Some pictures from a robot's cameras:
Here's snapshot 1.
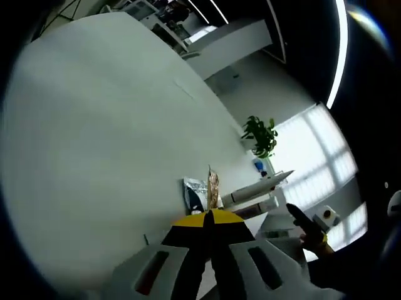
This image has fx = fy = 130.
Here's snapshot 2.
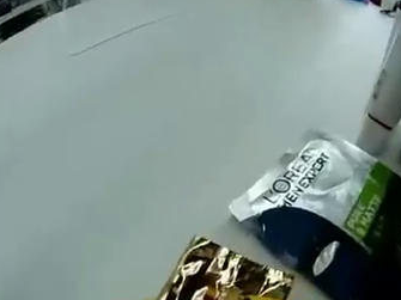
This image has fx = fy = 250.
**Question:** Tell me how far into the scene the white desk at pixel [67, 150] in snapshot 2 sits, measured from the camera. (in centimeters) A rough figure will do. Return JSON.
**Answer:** {"result_cm": 20}

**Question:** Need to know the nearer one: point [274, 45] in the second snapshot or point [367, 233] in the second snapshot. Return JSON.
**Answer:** {"result": "point [367, 233] in the second snapshot"}

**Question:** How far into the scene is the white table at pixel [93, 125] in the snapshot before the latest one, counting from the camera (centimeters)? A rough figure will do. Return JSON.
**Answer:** {"result_cm": 12}

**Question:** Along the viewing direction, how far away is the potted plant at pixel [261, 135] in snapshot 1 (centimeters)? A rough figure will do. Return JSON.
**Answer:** {"result_cm": 101}

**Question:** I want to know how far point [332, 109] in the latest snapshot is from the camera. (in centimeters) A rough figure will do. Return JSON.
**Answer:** {"result_cm": 23}

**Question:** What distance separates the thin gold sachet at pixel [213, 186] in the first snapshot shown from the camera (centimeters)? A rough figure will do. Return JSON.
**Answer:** {"result_cm": 14}

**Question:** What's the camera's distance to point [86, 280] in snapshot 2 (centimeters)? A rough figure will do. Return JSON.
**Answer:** {"result_cm": 12}

